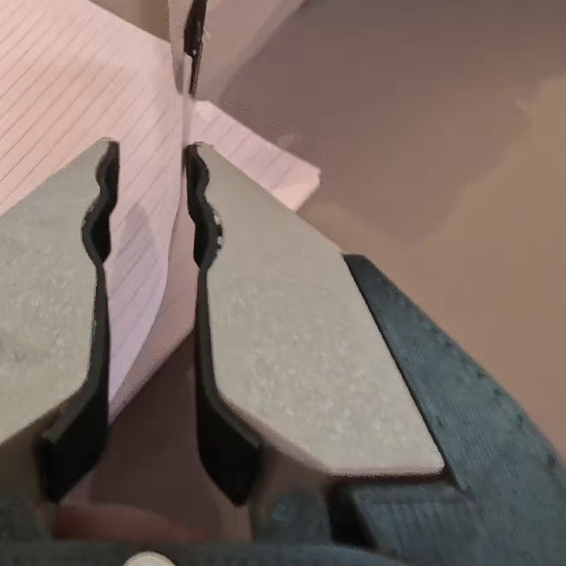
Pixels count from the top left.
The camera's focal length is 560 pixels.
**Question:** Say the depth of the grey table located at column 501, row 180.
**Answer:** I'd say 7.8in.

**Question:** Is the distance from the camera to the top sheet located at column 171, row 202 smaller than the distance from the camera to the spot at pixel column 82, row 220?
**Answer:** No.

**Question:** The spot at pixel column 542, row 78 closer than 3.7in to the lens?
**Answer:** No.

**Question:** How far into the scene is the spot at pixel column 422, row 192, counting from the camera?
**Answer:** 7.6in or so.

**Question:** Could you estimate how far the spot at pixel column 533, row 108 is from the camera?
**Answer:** It's roughly 8.1in from the lens.

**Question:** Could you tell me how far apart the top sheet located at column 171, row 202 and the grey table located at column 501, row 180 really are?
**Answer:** approx 4.2in

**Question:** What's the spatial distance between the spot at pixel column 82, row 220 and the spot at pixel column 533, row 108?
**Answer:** Best guess: 6.6in.

